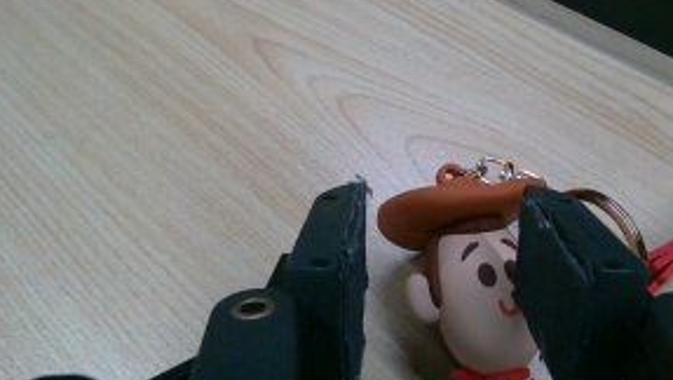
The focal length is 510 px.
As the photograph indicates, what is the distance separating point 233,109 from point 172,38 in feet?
0.157

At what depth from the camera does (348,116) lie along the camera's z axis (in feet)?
0.557

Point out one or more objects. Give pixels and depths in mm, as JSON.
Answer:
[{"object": "cowboy charm", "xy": [479, 315], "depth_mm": 91}]

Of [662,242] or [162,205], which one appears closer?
[662,242]

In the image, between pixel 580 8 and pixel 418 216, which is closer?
pixel 418 216

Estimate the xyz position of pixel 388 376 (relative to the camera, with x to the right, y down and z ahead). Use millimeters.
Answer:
(12, 44, 119)

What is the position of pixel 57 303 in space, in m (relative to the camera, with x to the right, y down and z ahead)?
(-0.072, 0.030, 0.141)

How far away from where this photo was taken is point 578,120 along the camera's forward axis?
0.159m

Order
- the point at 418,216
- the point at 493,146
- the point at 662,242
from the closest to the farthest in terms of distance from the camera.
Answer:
the point at 418,216, the point at 662,242, the point at 493,146

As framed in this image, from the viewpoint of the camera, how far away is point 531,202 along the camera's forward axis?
0.284ft

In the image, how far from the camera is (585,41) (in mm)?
180

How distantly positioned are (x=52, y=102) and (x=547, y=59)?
173 mm

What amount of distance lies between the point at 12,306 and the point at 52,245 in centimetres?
1.9

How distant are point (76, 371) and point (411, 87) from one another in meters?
0.127

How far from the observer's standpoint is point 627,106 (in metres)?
0.160

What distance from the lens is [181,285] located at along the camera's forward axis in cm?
14.0

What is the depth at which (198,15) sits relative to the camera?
210 millimetres

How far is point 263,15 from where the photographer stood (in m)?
0.206
